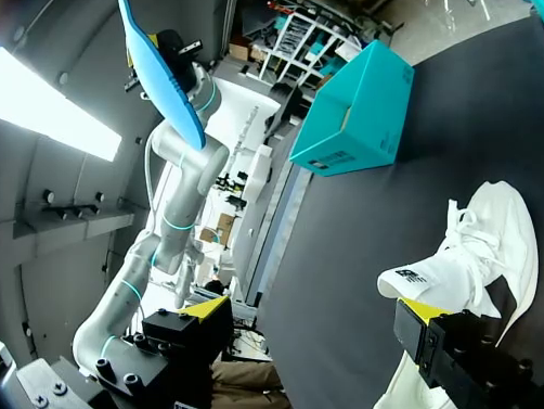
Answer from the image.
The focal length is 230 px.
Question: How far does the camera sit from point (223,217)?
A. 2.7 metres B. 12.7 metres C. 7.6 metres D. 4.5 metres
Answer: D

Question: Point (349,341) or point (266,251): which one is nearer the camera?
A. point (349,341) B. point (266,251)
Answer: A

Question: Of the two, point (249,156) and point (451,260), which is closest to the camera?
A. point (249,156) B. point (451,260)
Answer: B

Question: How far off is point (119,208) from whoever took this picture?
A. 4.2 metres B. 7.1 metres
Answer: A

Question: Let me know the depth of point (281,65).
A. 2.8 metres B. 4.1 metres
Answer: B

